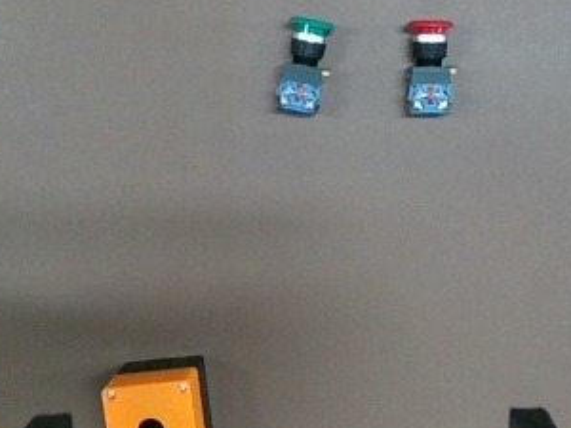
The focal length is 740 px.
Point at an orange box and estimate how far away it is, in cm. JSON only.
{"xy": [157, 400], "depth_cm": 59.2}
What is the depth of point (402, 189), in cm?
63.9
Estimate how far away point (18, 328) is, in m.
0.653
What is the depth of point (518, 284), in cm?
64.5
